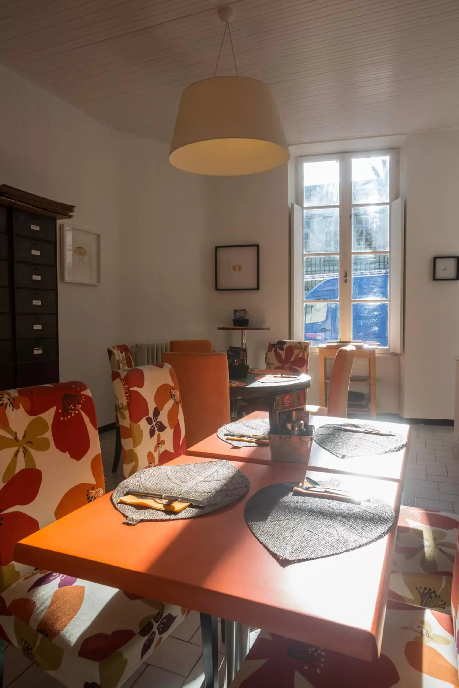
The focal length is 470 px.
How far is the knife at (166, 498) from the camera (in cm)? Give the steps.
Edge pixels: (126, 491), (205, 504)
True size across the view ~ 19.0 cm
Apparent size = sqrt((205 - 126)**2 + (504 - 491)**2) = 80 px
Depth = focal length * true size / apparent size = 470 * 19.0 / 80 = 111.6 cm
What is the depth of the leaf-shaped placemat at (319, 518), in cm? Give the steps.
Edge pixels: (244, 508), (387, 534)
True size across the view ~ 29.8 cm
Apparent size = sqrt((387 - 244)**2 + (534 - 508)**2) = 145 px
Depth = focal length * true size / apparent size = 470 * 29.8 / 145 = 96.6 cm
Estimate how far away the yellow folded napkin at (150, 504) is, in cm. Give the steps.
Edge pixels: (120, 498), (186, 508)
True size across the view ~ 15.6 cm
Apparent size = sqrt((186 - 120)**2 + (508 - 498)**2) = 67 px
Depth = focal length * true size / apparent size = 470 * 15.6 / 67 = 109.4 cm
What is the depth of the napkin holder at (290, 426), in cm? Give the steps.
Edge pixels: (290, 391), (292, 462)
True size across the view ~ 21.2 cm
Apparent size = sqrt((292 - 290)**2 + (462 - 391)**2) = 71 px
Depth = focal length * true size / apparent size = 470 * 21.2 / 71 = 140.3 cm
